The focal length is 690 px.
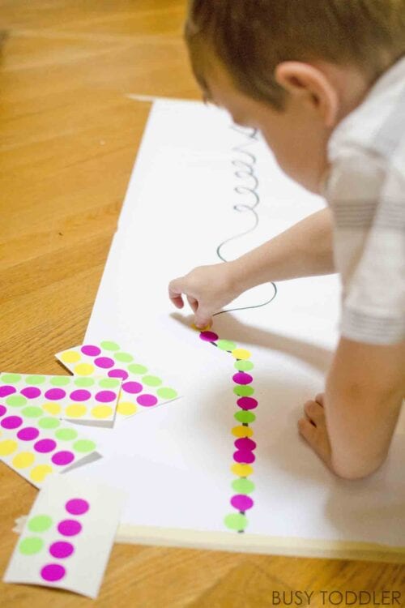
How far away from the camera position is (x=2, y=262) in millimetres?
853

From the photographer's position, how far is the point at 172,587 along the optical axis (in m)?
0.50

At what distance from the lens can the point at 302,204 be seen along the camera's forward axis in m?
1.04

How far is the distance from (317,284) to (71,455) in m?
0.39

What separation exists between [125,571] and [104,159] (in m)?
0.76

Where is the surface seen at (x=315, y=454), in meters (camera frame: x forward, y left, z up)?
(0.62, -0.10, -0.14)

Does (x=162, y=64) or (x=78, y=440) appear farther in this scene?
(x=162, y=64)

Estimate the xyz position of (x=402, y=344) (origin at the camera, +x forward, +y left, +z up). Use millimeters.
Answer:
(520, -151, -30)

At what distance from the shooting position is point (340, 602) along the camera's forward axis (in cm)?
51

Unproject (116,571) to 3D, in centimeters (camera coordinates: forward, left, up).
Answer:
(51, 6, -20)

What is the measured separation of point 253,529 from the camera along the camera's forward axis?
544mm

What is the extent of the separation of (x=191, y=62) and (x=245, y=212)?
456 mm

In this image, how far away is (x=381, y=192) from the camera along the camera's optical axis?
46 cm

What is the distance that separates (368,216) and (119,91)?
3.42 ft

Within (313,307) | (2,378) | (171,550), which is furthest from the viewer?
(313,307)

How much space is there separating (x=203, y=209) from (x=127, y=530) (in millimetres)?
566

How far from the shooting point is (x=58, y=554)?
51 centimetres

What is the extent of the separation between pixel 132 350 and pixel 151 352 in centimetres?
2

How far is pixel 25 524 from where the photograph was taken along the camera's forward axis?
53 centimetres

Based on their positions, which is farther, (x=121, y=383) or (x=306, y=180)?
(x=121, y=383)

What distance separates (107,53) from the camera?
162 cm

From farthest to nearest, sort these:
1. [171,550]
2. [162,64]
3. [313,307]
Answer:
1. [162,64]
2. [313,307]
3. [171,550]

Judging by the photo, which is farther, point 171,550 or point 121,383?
point 121,383
